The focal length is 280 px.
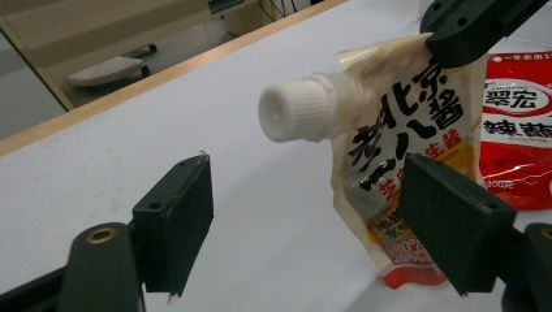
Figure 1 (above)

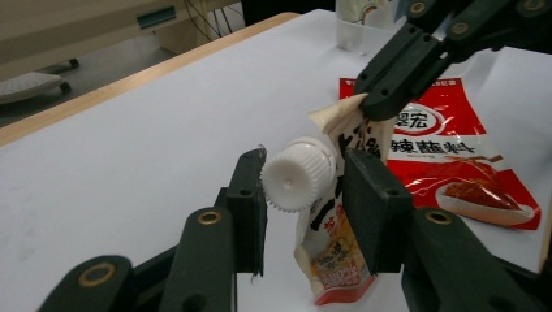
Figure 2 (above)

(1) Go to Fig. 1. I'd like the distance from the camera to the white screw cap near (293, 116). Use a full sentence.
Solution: The white screw cap near (293, 116) has a depth from the camera of 8.7 centimetres.
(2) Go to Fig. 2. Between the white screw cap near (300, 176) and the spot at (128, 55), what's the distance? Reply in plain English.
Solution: Straight-line distance, the white screw cap near (300, 176) to the spot at (128, 55): 224.5 centimetres.
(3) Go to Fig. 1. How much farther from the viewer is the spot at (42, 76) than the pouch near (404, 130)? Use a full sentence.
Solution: Relative to the pouch near (404, 130), the spot at (42, 76) is further back by 100.9 centimetres.
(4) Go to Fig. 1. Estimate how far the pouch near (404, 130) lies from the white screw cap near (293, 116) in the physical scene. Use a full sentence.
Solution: The distance from the white screw cap near (293, 116) to the pouch near (404, 130) is 6.3 centimetres.
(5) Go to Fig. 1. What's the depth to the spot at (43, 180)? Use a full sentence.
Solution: The spot at (43, 180) lies at roughly 29.7 centimetres from the camera.
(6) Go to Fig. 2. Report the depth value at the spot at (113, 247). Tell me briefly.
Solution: The depth of the spot at (113, 247) is 23.3 centimetres.
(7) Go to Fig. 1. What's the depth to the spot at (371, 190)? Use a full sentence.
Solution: The range from the camera to the spot at (371, 190) is 13.2 centimetres.
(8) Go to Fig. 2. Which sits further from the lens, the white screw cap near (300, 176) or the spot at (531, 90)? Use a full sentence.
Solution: Between the white screw cap near (300, 176) and the spot at (531, 90), the one that lies farther from the camera is the spot at (531, 90).
